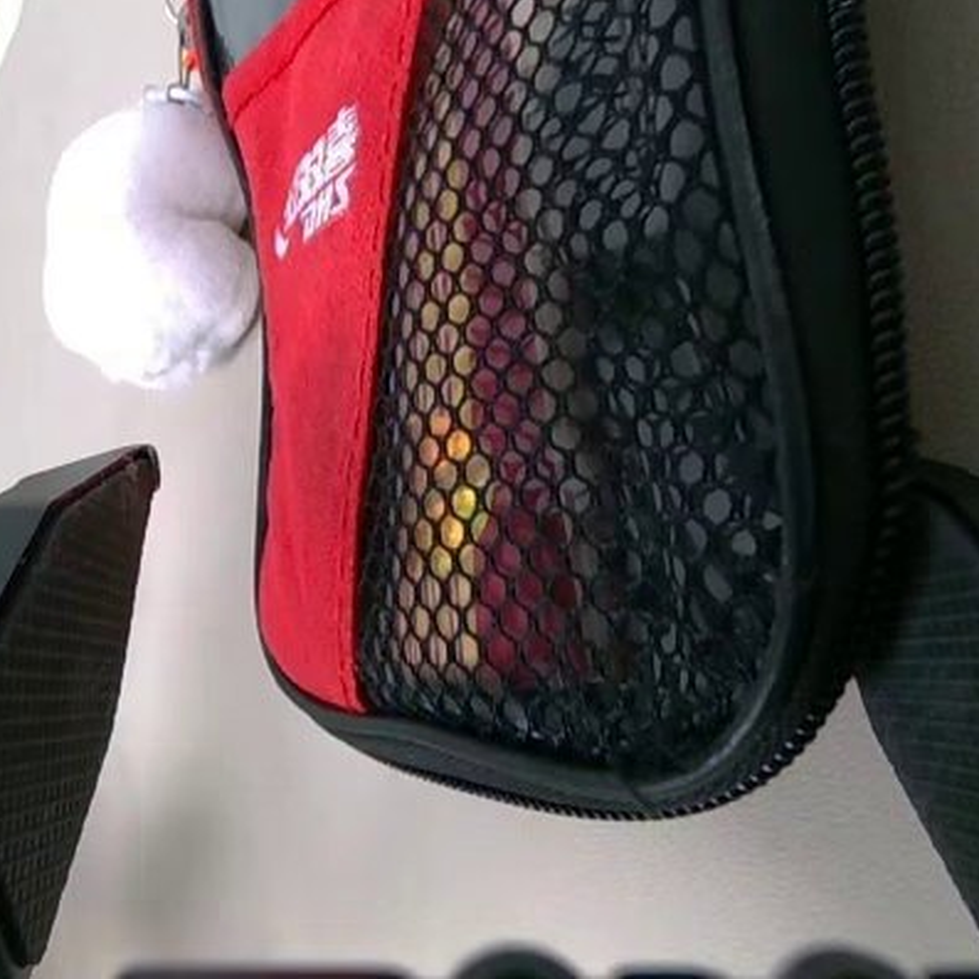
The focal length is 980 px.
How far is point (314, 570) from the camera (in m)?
0.154
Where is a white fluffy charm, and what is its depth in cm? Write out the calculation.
Pixel: (149, 265)
Opposite edges: (151, 94), (151, 385)
Apparent size = 385 - 94 = 291 px
Real size ≈ 7.6 cm
Distance = focal length · real size / apparent size = 980 · 7.6 / 291 = 25.6 cm
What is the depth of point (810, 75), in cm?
7.8
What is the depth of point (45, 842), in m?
0.073
